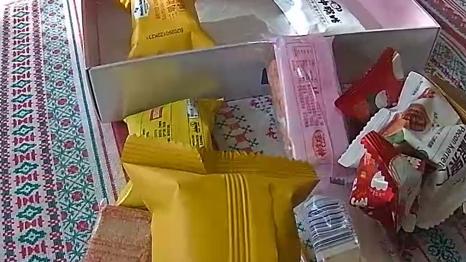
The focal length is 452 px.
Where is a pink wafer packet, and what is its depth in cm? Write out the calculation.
Position in the image: (306, 100)
Endpoints: (280, 115), (334, 104)
Size in the image = √((334 − 280)² + (115 − 104)²) = 55 px
Actual size ≈ 3.2 cm
Distance = focal length × actual size ÷ size in the image = 452 × 3.2 ÷ 55 = 26.3 cm
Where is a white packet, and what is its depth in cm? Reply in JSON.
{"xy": [318, 13], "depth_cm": 33.8}
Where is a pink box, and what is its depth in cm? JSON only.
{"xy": [170, 76], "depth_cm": 27.4}
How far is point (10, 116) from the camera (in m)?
0.301
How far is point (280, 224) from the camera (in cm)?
13.7
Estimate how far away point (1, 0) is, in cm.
100.6
